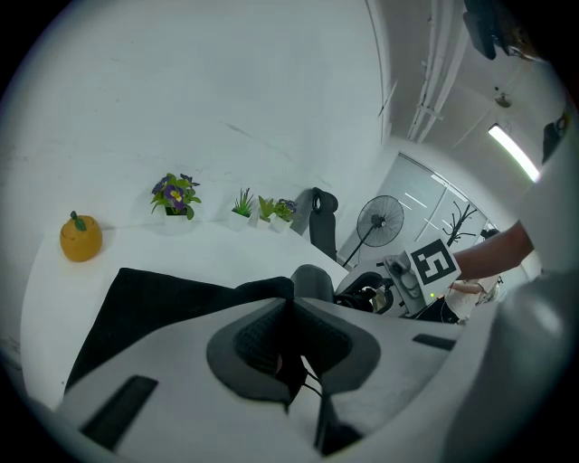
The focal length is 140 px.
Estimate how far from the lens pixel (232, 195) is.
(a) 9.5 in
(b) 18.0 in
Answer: (b)
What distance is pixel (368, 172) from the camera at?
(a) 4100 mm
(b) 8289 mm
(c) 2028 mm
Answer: (c)
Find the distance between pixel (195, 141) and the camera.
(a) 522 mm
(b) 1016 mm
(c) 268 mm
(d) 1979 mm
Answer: (c)
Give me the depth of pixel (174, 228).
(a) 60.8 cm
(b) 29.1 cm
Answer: (b)
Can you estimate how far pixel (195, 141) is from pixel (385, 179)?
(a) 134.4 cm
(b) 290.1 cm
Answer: (b)
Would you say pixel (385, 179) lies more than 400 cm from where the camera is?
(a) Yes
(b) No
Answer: (b)
